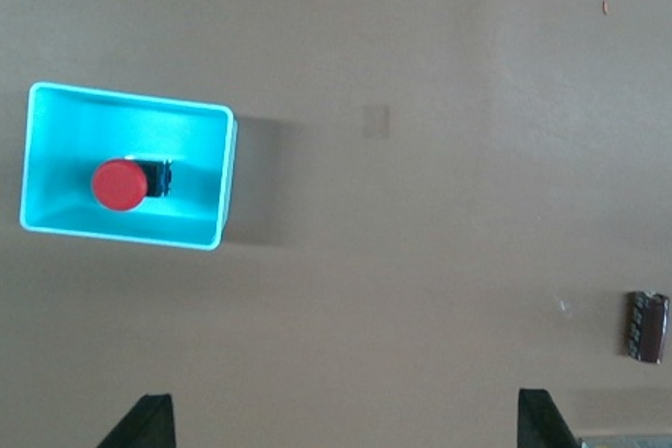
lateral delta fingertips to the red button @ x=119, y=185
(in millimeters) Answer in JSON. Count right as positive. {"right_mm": -182}
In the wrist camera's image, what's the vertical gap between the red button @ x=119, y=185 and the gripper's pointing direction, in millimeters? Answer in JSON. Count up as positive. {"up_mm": 40}
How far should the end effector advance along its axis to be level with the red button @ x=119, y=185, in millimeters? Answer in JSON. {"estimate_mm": 258}
